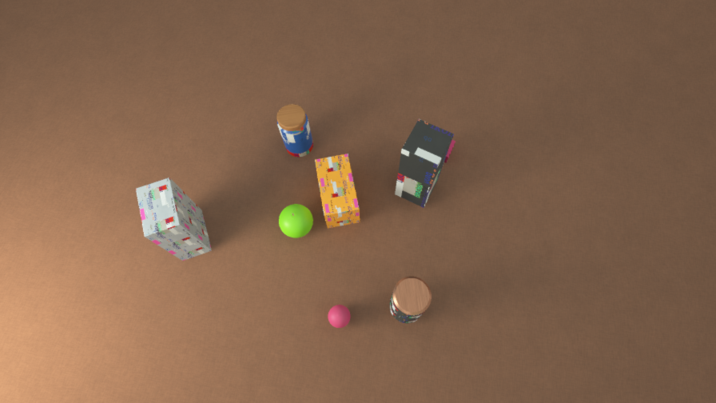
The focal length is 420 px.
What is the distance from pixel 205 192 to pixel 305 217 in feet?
0.840

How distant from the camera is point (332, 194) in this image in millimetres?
833

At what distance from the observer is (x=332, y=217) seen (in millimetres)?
833

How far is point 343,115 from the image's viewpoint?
0.998 metres

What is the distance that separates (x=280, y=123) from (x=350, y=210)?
230mm

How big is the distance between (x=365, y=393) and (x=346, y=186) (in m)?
0.391

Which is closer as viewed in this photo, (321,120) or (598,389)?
(598,389)

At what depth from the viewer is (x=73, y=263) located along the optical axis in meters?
0.869

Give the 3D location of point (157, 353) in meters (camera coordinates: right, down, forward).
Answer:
(-0.385, 0.290, 0.797)

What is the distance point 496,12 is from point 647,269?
73.1 cm

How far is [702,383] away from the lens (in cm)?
75.6

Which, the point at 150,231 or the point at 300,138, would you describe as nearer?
the point at 150,231

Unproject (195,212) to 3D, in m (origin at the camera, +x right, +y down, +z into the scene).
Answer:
(-0.333, 0.022, 0.852)

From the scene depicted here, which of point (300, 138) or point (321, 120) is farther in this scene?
point (321, 120)

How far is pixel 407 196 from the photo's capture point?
0.891m

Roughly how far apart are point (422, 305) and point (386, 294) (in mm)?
139

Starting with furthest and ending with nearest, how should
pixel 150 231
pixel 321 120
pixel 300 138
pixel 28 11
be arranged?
pixel 28 11 → pixel 321 120 → pixel 300 138 → pixel 150 231

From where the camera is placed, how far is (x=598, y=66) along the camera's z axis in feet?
3.408

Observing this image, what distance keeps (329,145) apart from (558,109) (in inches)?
21.66

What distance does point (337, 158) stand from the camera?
865 millimetres

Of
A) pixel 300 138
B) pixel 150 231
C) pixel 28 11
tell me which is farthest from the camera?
pixel 28 11

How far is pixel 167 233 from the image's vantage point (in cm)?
73.5

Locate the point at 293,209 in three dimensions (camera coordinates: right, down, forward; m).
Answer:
(-0.130, 0.015, 0.839)
